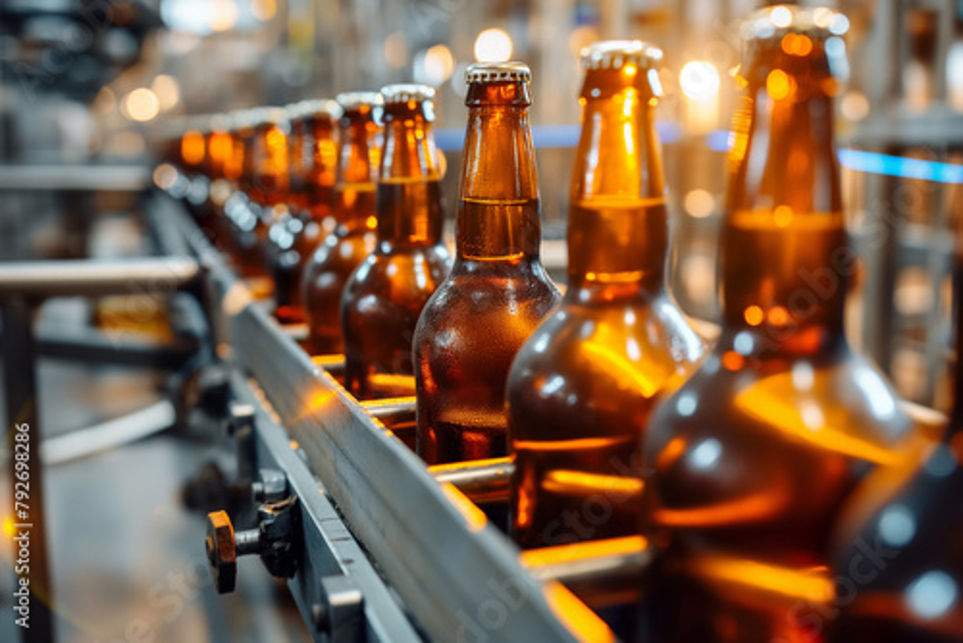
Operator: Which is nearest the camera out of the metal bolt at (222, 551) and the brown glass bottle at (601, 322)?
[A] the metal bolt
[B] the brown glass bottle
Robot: B
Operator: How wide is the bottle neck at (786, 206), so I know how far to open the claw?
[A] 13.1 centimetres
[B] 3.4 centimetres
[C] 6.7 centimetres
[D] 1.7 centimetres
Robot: B
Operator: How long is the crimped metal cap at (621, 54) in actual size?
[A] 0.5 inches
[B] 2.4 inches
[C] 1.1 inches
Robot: C
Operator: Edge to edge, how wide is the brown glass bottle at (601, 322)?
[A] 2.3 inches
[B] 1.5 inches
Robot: A
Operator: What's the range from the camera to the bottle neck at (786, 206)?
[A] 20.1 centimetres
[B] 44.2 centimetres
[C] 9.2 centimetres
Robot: B
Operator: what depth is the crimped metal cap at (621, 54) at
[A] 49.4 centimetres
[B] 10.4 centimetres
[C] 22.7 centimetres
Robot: A
